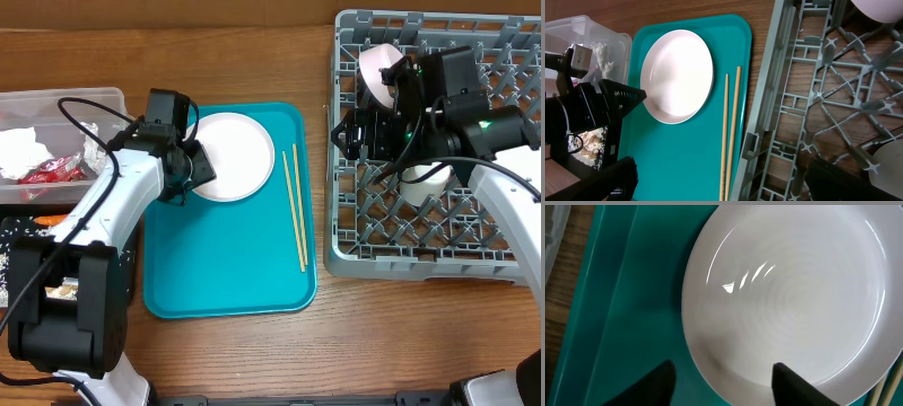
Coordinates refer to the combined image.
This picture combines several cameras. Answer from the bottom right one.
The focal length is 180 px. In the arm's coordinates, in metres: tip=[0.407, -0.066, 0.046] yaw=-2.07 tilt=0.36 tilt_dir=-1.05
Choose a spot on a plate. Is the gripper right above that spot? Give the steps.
Plate: pixel (790, 288)
Where the gripper would land: (713, 344)
Gap right in the image ~ 0.061 m
Gap up in the image ~ 0.040 m
Image right, in the arm's axes = (cos(yaw), sin(yaw)) = (cos(-2.07), sin(-2.07)) = (-0.479, -0.878)
Image up, in the arm's axes = (-sin(yaw), cos(yaw)) = (0.878, -0.479)
Move = gap right * image right + gap up * image up = 0.061 * (-0.479, -0.878) + 0.040 * (0.878, -0.479) = (0.006, -0.073) m
New position = tip + move = (0.407, -0.066) + (0.006, -0.073) = (0.413, -0.139) m
Length of the move = sqrt(0.006**2 + (-0.073)**2) = 0.073 m
Lined up (within 0.02 m)? 0.073 >= 0.02, so no
